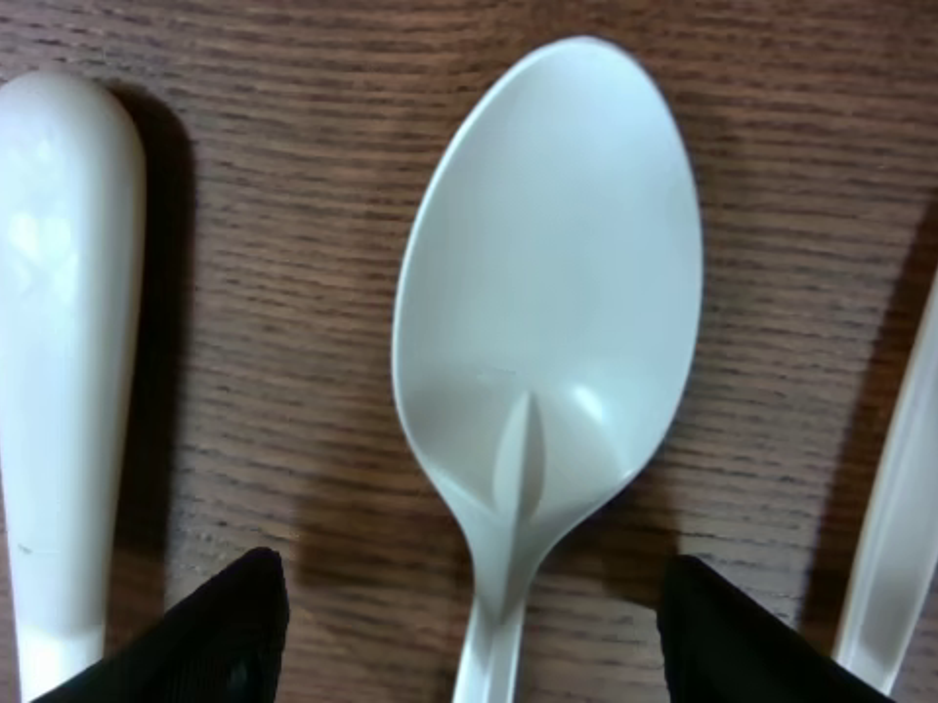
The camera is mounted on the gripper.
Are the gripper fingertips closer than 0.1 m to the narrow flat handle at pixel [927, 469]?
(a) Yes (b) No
a
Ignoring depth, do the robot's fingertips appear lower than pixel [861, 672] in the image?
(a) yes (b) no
b
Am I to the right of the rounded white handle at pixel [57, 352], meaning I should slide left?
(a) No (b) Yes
b
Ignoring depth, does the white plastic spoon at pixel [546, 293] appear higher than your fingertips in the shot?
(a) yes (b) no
a
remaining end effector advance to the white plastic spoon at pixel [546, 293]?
0.007 m
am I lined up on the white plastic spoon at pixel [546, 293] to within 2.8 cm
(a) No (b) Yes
a
